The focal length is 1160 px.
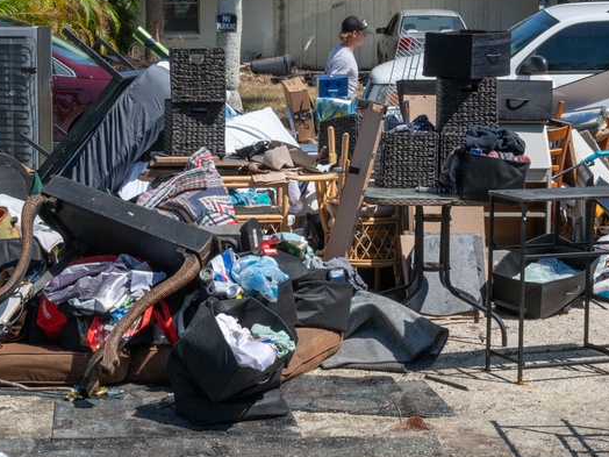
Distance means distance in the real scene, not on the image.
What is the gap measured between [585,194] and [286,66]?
16.7 m

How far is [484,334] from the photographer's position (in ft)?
24.5

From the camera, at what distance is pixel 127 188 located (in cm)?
831

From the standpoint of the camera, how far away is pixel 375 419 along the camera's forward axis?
5.78 metres

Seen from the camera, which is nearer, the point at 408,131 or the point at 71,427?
the point at 71,427

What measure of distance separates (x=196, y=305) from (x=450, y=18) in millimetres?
18204

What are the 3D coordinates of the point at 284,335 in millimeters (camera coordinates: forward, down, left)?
(5888, 541, 104)

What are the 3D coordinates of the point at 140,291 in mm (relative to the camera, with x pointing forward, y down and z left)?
(6160, 334, 876)

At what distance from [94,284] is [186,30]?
20.8 metres

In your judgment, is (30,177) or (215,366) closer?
(215,366)

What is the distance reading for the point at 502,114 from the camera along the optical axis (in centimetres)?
873

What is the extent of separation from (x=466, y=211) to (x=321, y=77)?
133 inches

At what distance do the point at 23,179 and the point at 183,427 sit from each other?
3.47m

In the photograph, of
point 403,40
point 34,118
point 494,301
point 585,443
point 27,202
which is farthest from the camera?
point 403,40

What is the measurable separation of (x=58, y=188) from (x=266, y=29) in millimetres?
20017

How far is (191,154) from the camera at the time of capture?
8.41 meters

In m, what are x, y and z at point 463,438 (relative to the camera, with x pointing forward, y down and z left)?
(5.52, 0.99, -0.75)

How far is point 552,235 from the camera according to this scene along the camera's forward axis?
7753 millimetres

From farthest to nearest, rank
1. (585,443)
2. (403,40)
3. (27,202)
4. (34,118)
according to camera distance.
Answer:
(403,40), (34,118), (27,202), (585,443)

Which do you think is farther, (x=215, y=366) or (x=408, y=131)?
(x=408, y=131)

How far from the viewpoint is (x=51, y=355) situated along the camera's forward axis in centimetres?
613

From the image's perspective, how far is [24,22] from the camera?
13.3 meters

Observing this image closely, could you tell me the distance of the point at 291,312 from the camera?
20.4 feet
